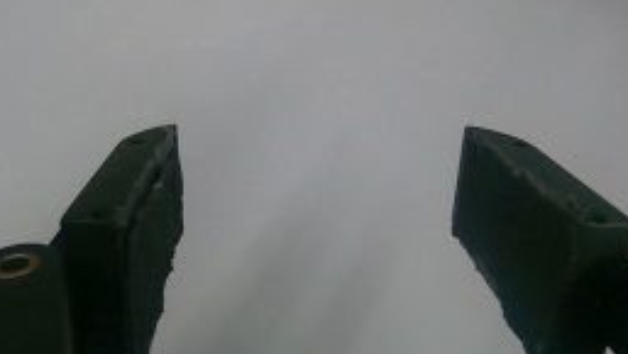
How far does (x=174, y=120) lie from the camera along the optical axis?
0.213 metres

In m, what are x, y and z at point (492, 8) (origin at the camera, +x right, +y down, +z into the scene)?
(0.092, -0.088, 0.275)

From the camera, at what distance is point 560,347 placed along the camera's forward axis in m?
0.079

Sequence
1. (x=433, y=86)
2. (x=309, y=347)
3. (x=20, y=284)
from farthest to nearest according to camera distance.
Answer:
(x=433, y=86) → (x=309, y=347) → (x=20, y=284)

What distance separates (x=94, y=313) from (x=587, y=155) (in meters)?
0.224

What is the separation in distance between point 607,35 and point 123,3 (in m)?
0.244

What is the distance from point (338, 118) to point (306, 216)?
0.048m

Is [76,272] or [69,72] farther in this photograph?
[69,72]

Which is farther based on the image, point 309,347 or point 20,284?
point 309,347

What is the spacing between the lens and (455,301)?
0.195 metres

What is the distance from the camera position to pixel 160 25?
9.31 inches

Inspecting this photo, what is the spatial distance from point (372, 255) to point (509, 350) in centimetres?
5.5

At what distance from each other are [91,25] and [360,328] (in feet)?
0.568

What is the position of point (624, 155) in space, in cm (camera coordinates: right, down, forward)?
(13.5, -1.0, 24.1)

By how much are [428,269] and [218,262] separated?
2.99 inches

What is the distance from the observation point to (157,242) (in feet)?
0.272

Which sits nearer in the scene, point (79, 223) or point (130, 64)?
point (79, 223)

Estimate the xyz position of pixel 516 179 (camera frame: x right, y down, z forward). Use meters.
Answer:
(0.032, 0.000, 0.087)

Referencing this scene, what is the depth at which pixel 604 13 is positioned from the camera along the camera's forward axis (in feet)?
0.942

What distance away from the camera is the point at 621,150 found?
0.242 metres

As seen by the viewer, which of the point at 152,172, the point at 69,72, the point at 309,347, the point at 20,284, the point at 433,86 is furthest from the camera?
the point at 433,86

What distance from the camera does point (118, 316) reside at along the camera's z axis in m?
0.070

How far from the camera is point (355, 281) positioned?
192 millimetres
